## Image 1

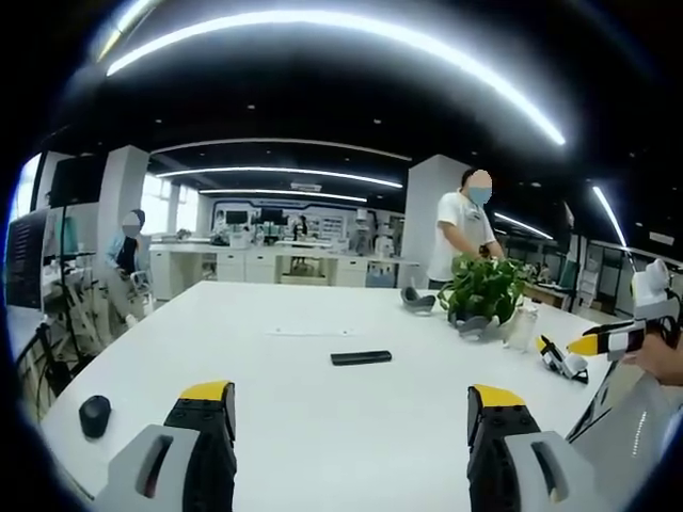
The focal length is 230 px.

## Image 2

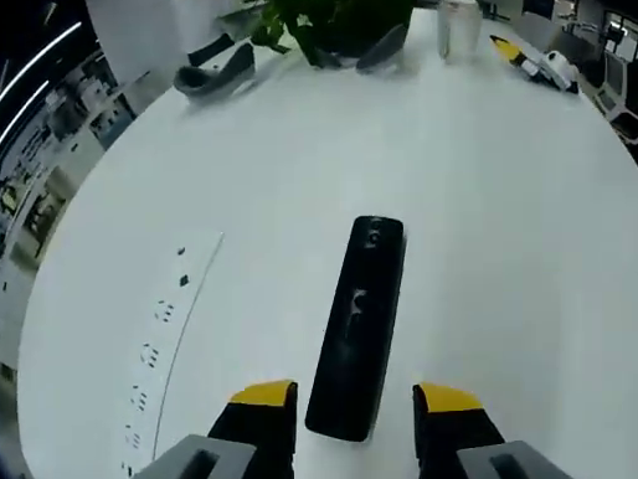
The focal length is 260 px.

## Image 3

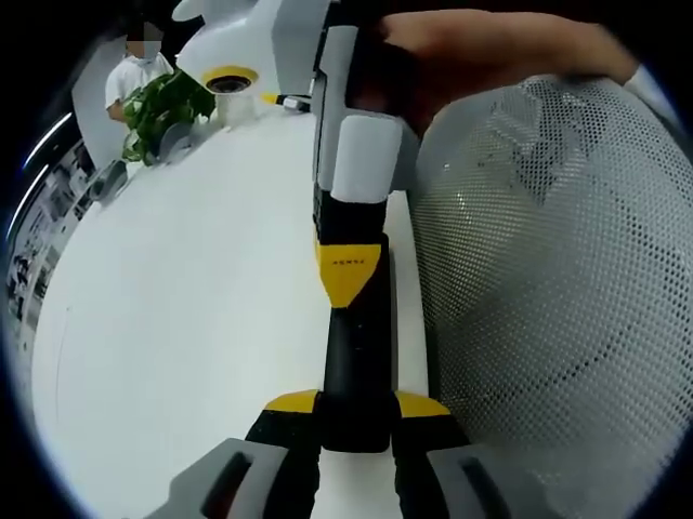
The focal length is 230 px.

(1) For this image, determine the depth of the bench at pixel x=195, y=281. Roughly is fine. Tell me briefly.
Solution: That's 7 inches.
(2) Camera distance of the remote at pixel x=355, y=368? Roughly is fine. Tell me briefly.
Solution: Estimated at 4 inches.
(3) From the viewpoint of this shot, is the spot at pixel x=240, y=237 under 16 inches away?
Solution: Yes
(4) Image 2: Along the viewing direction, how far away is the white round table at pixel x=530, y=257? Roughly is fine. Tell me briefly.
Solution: Looks like 6 inches.
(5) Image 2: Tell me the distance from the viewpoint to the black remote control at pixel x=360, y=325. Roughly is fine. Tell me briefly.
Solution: Roughly 6 inches from the viewpoint.
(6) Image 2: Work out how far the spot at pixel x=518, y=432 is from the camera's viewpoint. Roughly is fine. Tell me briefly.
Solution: Its depth is about 4 inches.
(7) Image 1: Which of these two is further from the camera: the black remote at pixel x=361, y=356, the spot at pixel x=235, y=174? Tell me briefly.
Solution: The more distant is the spot at pixel x=235, y=174.
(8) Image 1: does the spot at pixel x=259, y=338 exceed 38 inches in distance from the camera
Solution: No
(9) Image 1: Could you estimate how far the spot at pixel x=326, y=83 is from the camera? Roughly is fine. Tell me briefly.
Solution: Estimated at 52 inches.
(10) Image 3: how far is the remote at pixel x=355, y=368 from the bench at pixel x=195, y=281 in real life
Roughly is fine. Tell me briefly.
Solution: 6 inches or so.
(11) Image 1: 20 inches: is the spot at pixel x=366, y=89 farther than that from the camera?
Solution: Yes
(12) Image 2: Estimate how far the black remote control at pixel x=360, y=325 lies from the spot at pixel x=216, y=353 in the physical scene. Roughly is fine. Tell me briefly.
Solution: Estimated: 4 inches.
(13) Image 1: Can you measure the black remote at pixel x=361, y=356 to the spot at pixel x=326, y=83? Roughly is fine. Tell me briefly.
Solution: About 75 inches.
